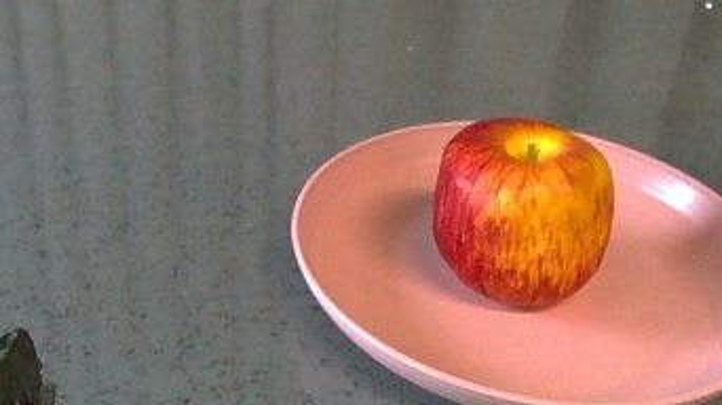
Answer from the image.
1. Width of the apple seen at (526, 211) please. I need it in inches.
2.6 inches
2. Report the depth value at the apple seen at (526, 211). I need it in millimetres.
304 millimetres
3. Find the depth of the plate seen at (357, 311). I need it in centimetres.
32.4 centimetres
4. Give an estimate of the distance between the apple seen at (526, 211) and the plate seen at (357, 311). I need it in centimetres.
7.4 centimetres
